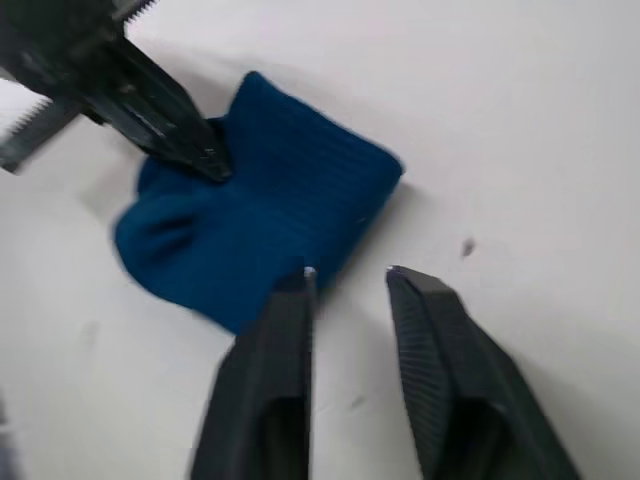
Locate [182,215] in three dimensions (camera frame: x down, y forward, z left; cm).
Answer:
(-0.9, 15.1, 5.4)

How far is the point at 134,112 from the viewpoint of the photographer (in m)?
0.162

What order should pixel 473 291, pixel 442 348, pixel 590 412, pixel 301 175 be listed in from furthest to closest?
pixel 301 175, pixel 473 291, pixel 590 412, pixel 442 348

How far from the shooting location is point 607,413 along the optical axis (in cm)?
9.9

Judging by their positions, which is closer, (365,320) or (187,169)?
(365,320)

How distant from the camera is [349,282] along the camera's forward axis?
13.6 cm

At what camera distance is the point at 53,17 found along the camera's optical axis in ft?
0.476

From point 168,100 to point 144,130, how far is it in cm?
1.6

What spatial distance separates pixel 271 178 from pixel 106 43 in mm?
87

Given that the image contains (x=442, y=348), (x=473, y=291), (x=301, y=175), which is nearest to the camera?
(x=442, y=348)

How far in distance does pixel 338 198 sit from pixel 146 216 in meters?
0.074

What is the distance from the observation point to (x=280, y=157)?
155mm

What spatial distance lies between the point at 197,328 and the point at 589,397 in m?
0.125

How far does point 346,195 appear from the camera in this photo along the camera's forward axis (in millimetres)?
139

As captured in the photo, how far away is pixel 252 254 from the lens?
141 mm

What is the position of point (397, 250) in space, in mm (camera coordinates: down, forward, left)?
(5, 138, -27)

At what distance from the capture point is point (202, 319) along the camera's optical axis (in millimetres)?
148

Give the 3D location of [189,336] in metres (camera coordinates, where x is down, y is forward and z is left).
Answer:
(0.037, 0.145, 0.049)

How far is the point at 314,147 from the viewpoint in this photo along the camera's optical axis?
0.150 m

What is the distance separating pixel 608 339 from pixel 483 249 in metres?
0.042

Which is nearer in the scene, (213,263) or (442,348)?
(442,348)

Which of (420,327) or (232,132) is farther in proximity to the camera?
(232,132)

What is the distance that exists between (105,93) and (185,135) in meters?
0.036
